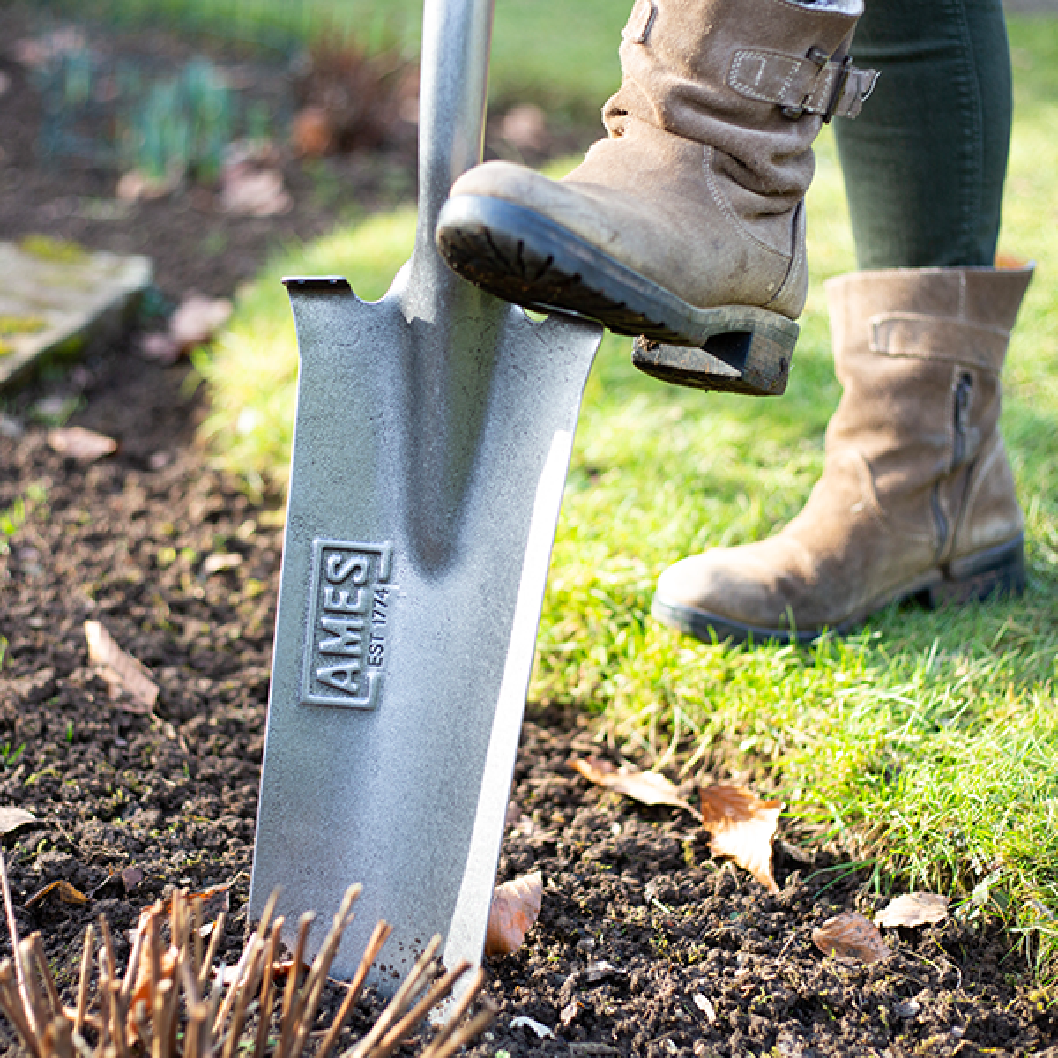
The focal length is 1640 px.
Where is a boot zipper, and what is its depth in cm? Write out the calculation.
Position in the image: (956, 455)
Opposite edges: (937, 556), (967, 372)
Size in pixels = sqrt((967 - 937)^2 + (556 - 372)^2) = 186 px
Physical size ≈ 12.5 cm
Depth = focal length * physical size / size in pixels = 1640 * 12.5 / 186 = 110.2 cm
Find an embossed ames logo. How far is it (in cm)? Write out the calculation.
Position in the image: (348, 623)
Opposite edges: (341, 706), (355, 543)
Size in pixels = sqrt((355 - 341)^2 + (706 - 543)^2) = 164 px
Physical size ≈ 8.8 cm
Depth = focal length * physical size / size in pixels = 1640 * 8.8 / 164 = 88.0 cm
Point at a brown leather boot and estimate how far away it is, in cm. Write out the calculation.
Position in the image: (884, 469)
Opposite edges: (778, 639), (1014, 268)
Size in pixels = sqrt((1014 - 778)^2 + (639 - 268)^2) = 440 px
Physical size ≈ 29.6 cm
Depth = focal length * physical size / size in pixels = 1640 * 29.6 / 440 = 110.3 cm
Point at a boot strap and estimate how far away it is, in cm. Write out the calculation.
Position in the image: (803, 83)
Opposite edges: (730, 71), (870, 92)
Size in pixels = sqrt((870 - 730)^2 + (92 - 71)^2) = 142 px
Physical size ≈ 7.7 cm
Depth = focal length * physical size / size in pixels = 1640 * 7.7 / 142 = 88.9 cm
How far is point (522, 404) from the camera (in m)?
0.883
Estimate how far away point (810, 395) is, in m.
1.444
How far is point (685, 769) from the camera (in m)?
1.033
